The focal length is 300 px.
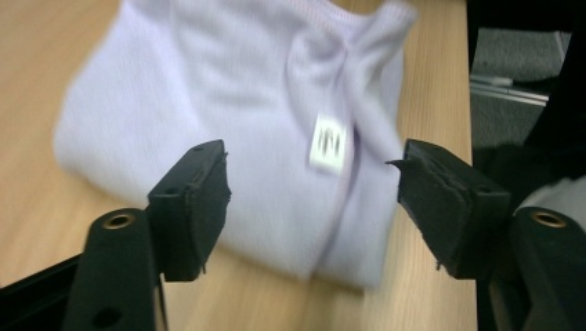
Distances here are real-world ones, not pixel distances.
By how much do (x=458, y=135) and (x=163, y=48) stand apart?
0.798 ft

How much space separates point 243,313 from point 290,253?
4.0 cm

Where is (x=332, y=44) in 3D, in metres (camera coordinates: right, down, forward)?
(0.031, -0.098, 0.241)

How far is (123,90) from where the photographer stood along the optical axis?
23.4cm

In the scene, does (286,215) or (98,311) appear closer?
(98,311)

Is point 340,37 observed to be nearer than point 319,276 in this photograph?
No

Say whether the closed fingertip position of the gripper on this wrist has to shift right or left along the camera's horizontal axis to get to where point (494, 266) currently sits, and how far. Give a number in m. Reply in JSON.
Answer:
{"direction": "right", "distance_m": 0.039}

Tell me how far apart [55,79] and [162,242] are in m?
0.27

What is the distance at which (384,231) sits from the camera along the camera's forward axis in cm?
17.3

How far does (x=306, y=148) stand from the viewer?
0.657 feet

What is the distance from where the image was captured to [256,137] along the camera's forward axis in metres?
0.21

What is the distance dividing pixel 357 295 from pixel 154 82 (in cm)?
21.3

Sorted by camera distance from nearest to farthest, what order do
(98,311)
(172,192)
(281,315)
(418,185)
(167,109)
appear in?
(98,311) → (172,192) → (418,185) → (281,315) → (167,109)

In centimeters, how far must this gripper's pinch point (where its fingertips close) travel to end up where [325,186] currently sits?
7.9

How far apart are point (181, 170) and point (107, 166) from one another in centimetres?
14.5

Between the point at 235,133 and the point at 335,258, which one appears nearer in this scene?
the point at 335,258

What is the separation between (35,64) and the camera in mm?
263

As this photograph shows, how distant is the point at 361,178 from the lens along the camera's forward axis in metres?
0.19

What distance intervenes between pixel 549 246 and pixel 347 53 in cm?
20.4

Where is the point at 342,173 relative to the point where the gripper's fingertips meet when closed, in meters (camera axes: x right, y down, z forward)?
(0.021, 0.003, 0.076)

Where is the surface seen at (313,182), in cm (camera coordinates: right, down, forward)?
(1.3, 1.1, 19.1)

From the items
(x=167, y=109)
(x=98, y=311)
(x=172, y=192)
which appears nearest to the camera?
(x=98, y=311)

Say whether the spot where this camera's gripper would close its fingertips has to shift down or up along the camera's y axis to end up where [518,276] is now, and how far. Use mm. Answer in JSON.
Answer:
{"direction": "down", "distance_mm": 22}

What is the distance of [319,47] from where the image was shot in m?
0.24

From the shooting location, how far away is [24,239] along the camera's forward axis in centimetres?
18.1

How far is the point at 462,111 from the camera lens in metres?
0.22

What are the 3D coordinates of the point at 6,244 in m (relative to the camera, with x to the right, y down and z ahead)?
(-0.173, 0.048, 0.180)
